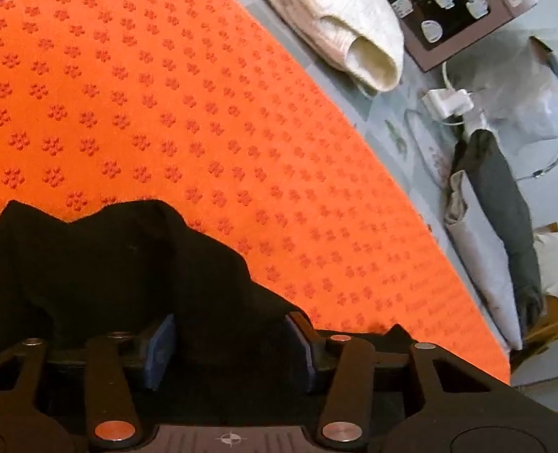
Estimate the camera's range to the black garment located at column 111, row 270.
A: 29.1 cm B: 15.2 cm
B
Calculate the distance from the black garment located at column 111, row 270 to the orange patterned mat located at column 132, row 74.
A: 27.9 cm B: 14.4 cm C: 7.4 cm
B
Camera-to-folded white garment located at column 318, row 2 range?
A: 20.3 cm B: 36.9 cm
B
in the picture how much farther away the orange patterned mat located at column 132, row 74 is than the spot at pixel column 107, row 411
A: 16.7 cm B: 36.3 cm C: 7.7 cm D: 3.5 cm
A
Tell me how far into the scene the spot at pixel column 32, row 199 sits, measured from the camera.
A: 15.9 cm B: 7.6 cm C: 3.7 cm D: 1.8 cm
A
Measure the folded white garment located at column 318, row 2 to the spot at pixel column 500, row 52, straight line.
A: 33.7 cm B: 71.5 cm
B
